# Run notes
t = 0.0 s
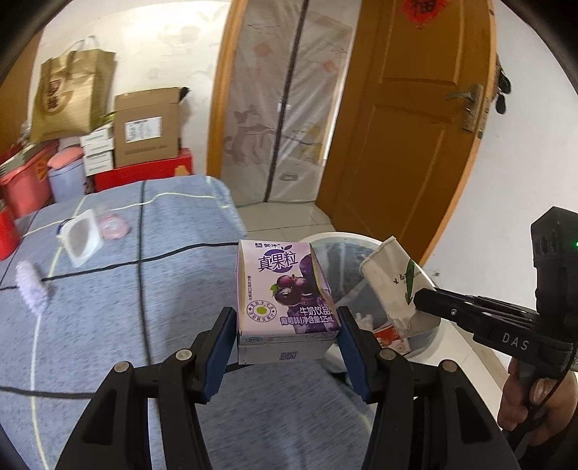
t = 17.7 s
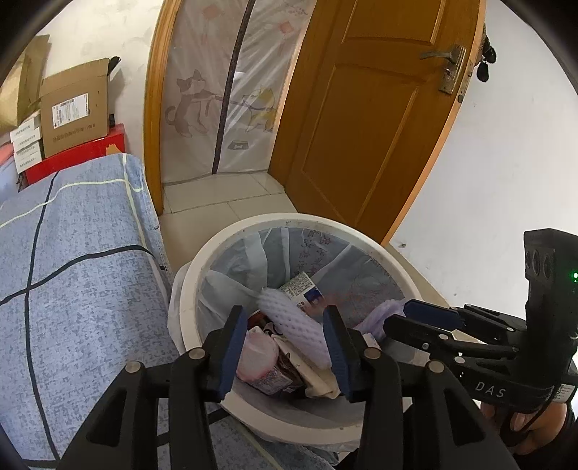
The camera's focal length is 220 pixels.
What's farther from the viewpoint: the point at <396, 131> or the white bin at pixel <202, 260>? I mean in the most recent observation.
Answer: The point at <396, 131>.
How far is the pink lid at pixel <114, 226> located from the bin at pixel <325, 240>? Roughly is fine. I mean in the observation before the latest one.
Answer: 13 inches.
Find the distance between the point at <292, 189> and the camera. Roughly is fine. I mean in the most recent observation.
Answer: 50 inches.
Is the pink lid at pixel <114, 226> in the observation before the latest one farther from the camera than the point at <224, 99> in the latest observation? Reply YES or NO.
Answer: NO.
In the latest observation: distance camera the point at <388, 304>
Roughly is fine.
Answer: 9 inches.
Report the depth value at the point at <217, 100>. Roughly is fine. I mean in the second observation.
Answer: 37 inches.
